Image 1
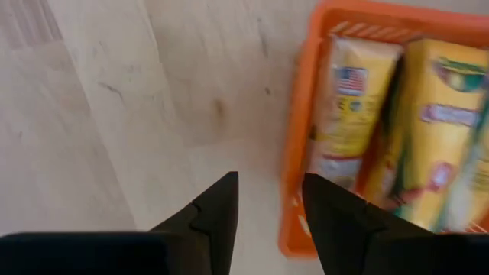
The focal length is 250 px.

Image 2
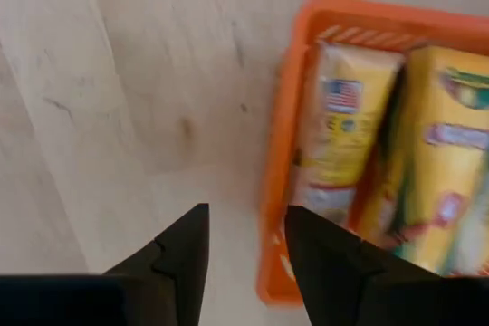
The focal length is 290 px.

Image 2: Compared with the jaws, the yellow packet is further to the right in the image.
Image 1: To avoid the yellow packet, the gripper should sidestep left.
